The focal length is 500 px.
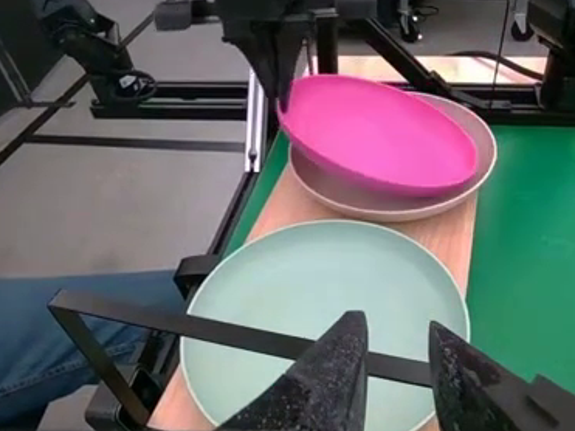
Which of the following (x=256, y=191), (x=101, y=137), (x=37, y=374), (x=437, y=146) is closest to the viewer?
(x=437, y=146)

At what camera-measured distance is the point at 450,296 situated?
33.5 cm

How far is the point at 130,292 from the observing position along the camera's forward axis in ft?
2.295

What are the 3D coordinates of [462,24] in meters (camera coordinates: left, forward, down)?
(-0.923, 2.597, -1.006)

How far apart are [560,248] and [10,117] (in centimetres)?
261.6

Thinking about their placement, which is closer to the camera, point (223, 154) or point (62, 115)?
point (223, 154)

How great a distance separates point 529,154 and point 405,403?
1.235ft

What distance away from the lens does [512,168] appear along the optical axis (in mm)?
539

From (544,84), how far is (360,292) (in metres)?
0.391

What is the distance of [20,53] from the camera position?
8.337ft

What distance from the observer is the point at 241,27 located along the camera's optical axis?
0.424 metres

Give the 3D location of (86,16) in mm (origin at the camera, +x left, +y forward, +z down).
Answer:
(237, 636, -236)

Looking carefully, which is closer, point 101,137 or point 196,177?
point 196,177

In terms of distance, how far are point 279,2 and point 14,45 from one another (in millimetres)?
2534

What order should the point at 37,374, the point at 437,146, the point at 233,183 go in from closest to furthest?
1. the point at 437,146
2. the point at 37,374
3. the point at 233,183

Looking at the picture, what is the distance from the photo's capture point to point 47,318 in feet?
2.275

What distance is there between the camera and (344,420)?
66mm

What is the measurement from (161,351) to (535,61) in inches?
22.90

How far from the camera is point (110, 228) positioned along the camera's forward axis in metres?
1.809

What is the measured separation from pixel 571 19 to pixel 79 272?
155.9 cm

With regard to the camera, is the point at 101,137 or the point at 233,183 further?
the point at 101,137

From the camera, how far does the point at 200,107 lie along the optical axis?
70.1cm

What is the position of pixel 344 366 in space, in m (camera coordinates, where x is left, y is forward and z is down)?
(-0.009, 0.076, 0.024)
